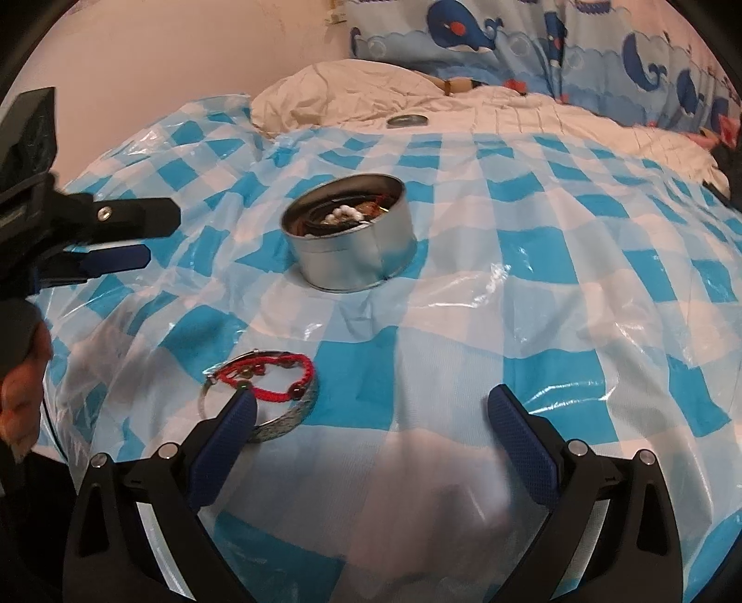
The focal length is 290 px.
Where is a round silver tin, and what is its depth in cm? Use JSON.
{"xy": [364, 256], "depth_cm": 18.5}
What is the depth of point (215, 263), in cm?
25.7
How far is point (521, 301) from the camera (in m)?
0.153
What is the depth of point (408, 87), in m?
0.750
